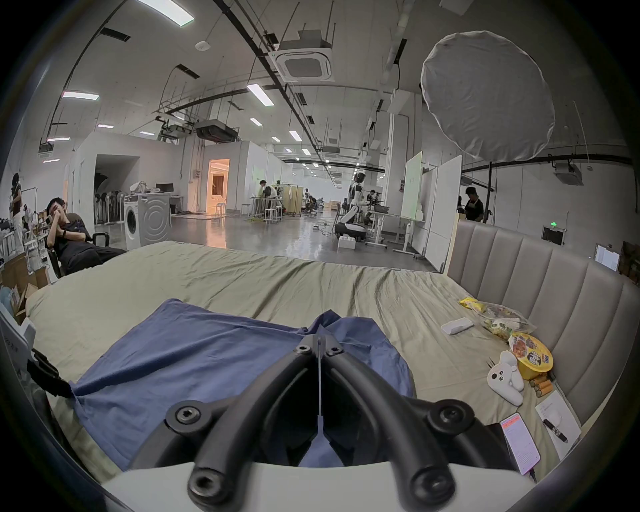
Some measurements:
**Question:** I need the actual distance from the spot at (400,320) to the spot at (167,242), not the on-screen one.
**Answer:** 146.0 cm

**Question:** I need the actual distance from the spot at (392,352) to the spot at (448,228), not the on-screen one.
**Answer:** 263.2 cm

**Question:** I need the actual distance from the spot at (400,254) to the spot at (353,97), not the on-screen one.
**Answer:** 557.3 cm

